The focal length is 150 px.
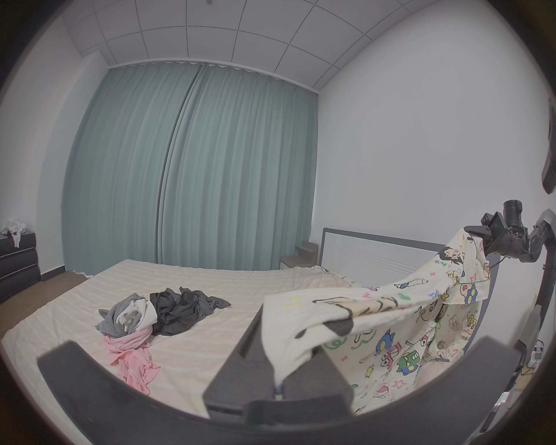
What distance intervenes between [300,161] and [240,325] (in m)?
1.790

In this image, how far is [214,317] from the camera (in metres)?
0.627

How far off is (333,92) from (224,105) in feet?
4.609

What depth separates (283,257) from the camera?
1834mm

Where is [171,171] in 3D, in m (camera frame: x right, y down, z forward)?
(-1.071, -0.520, 1.294)

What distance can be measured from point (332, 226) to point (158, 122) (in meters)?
2.225

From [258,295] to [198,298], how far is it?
1.239ft

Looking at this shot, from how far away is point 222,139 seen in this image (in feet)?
4.790

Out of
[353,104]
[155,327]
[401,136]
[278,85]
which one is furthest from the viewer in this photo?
[278,85]

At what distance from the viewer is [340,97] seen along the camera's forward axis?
139.2cm

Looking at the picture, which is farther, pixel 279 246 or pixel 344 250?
pixel 279 246

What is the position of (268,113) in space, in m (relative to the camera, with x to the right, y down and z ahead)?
(-0.106, -1.357, 1.615)

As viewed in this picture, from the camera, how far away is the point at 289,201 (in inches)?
70.06

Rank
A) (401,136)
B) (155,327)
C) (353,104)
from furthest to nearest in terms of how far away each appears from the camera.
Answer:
(353,104) > (401,136) > (155,327)

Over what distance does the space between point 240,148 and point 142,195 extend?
1.169 meters

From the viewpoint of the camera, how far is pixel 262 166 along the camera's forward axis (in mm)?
1631

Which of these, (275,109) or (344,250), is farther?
(275,109)

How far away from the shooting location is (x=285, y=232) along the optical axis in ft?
5.875

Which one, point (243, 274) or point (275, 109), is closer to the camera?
point (243, 274)

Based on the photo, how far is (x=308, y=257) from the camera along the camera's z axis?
172.5 cm

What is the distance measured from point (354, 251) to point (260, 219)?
1.010 meters

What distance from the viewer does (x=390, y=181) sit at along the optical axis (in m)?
0.898

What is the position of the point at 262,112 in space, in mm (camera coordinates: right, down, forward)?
(-176, -1347, 1590)
